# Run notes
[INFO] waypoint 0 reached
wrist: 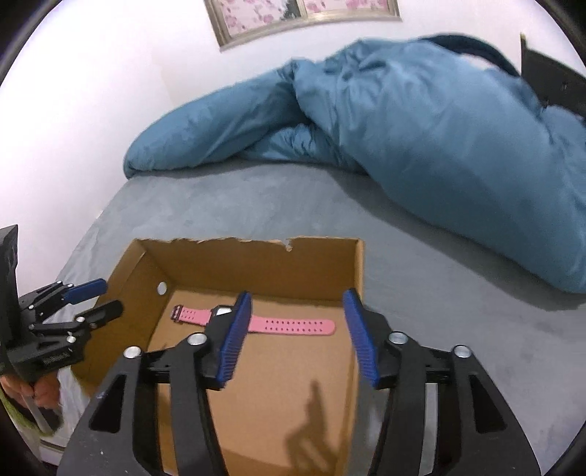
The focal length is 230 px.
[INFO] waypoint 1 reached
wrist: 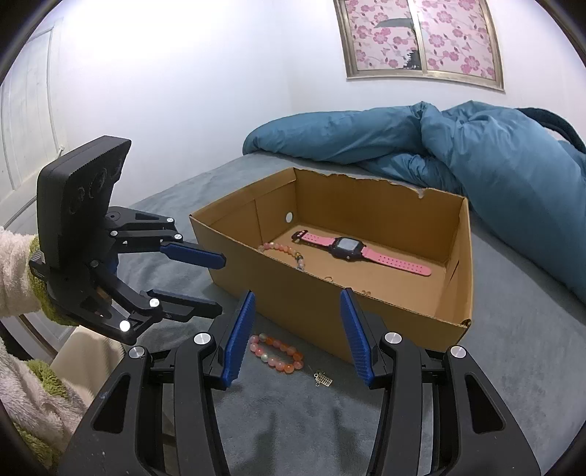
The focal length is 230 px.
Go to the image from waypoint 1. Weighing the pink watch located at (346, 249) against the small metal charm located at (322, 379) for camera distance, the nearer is the small metal charm.
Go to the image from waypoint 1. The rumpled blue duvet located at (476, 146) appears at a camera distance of 30 centimetres.
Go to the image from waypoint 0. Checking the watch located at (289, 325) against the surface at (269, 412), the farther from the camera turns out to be the watch located at (289, 325).
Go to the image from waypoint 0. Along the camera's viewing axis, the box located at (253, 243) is 22 centimetres out.
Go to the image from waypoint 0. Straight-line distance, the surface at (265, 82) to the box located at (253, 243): 44 centimetres.
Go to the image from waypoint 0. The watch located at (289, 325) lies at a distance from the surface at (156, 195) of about 60 centimetres.
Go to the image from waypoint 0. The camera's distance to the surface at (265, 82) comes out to 44 centimetres.
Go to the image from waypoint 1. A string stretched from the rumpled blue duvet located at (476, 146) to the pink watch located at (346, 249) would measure 32 centimetres.
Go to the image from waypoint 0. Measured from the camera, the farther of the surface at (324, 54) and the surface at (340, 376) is the surface at (324, 54).
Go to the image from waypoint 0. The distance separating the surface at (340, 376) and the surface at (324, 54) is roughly 173 centimetres.
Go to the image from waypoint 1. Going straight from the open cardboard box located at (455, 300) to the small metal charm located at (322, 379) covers 14 centimetres.
